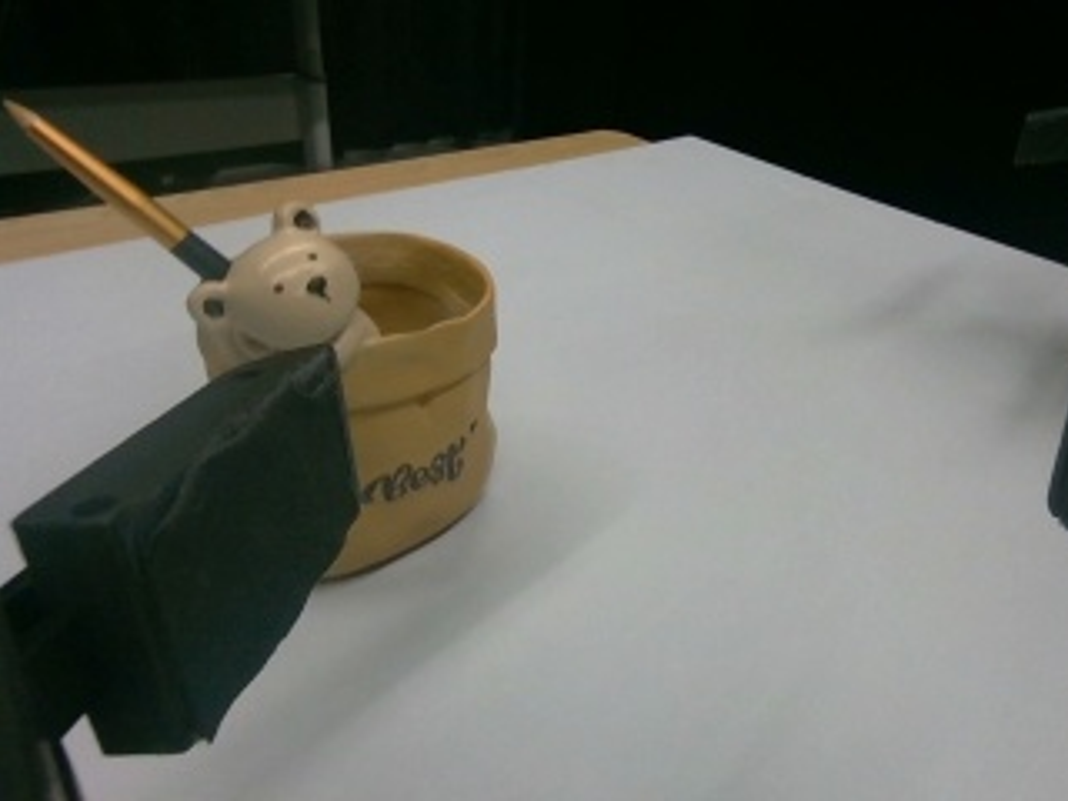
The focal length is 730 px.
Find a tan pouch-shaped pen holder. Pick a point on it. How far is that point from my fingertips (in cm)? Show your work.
Where the fingertips would meet: pixel (716, 441), depth ≈ 11.2 cm
Tan pouch-shaped pen holder: pixel (418, 375), depth ≈ 18.7 cm
Forward = object depth − fingertip depth = 18.7 − 11.2 = 7.5 cm
Right of the fingertips ≈ -7.0 cm
Down from the fingertips ≈ -1.3 cm
Distance = √(forward² + right² + down²) = √(7.5² + (-7.0)² + (-1.3)²) = 10.3 cm
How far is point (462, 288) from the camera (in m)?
0.23
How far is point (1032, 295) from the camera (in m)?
0.50
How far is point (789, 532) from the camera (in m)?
0.26
